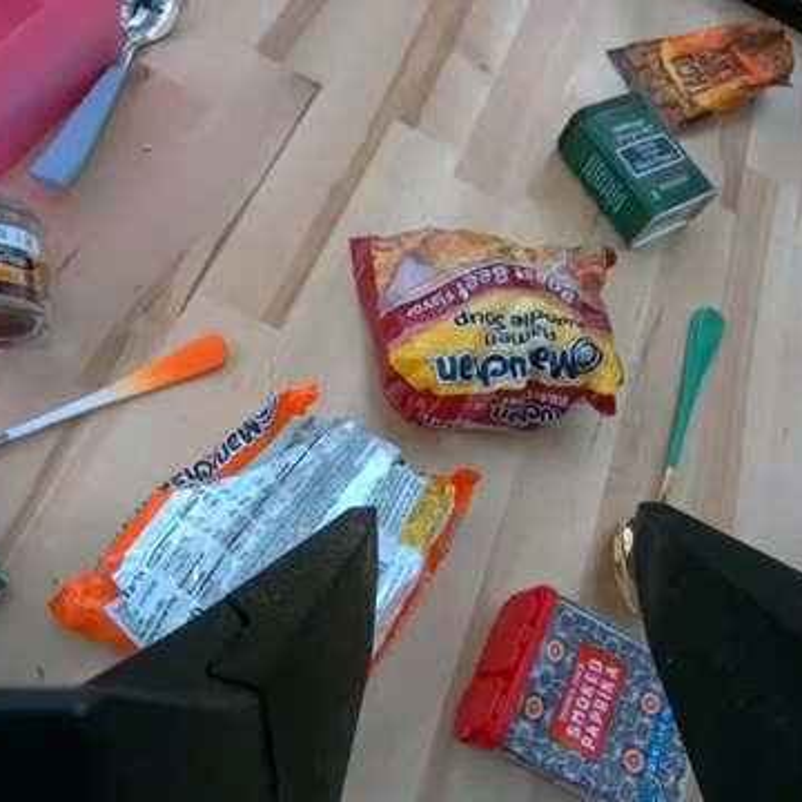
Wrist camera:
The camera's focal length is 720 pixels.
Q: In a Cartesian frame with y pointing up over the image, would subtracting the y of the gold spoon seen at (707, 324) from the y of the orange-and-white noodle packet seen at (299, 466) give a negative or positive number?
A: negative
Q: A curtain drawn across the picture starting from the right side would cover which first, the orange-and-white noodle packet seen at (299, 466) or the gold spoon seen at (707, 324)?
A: the gold spoon
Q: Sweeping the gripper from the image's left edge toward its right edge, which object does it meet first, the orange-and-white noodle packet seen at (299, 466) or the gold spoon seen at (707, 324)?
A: the orange-and-white noodle packet
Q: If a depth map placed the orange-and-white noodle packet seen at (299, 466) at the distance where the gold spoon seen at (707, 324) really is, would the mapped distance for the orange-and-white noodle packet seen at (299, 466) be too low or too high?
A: too high
